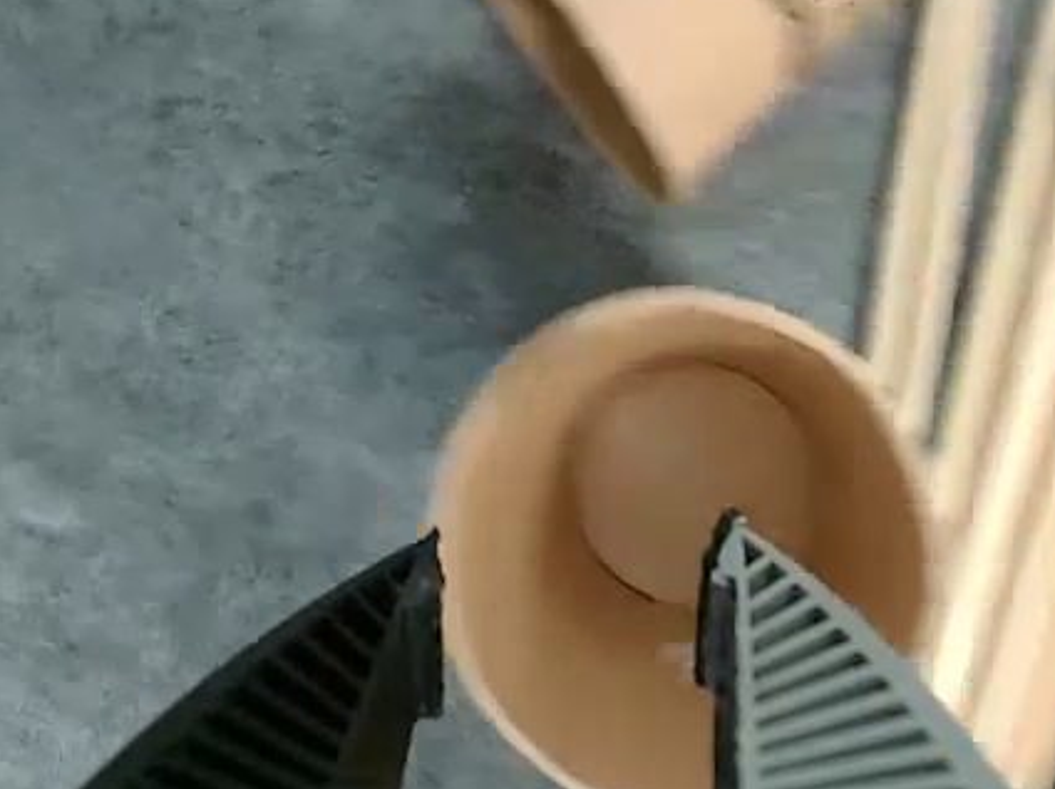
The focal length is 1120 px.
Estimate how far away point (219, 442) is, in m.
0.27
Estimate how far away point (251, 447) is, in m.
0.26
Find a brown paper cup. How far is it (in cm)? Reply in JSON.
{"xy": [659, 410], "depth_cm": 24.3}
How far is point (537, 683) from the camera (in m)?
0.18
